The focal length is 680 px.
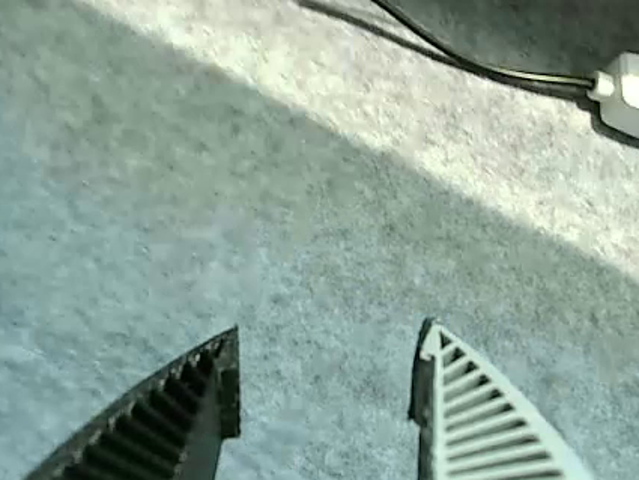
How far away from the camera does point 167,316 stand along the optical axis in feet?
0.678

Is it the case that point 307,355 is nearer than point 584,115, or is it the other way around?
point 307,355

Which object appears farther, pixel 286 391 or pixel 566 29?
pixel 566 29

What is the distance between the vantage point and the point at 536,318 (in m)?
0.243

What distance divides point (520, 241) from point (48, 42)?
7.29 inches

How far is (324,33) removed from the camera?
27.6cm

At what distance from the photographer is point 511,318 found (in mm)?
240

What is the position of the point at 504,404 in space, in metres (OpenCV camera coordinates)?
(0.029, 0.026, 0.108)

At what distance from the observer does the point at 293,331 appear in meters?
0.216

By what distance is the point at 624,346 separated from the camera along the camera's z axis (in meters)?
0.248

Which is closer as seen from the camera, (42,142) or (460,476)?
(460,476)

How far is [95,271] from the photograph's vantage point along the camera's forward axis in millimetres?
207

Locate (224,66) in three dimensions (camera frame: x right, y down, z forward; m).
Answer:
(-0.036, -0.065, 0.254)

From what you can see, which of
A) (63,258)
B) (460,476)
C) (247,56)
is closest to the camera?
(460,476)

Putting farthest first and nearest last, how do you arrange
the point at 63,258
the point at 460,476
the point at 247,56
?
the point at 247,56, the point at 63,258, the point at 460,476

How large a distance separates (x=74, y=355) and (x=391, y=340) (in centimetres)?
10.0

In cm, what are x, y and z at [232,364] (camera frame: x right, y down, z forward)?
(-1.7, 2.4, 12.9)

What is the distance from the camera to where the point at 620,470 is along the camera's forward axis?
0.746ft

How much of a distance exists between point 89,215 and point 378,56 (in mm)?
132

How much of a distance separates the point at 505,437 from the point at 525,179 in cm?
18.2

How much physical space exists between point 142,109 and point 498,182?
135 millimetres

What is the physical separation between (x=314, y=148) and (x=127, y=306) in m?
0.089

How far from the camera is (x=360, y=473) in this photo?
20.3 centimetres
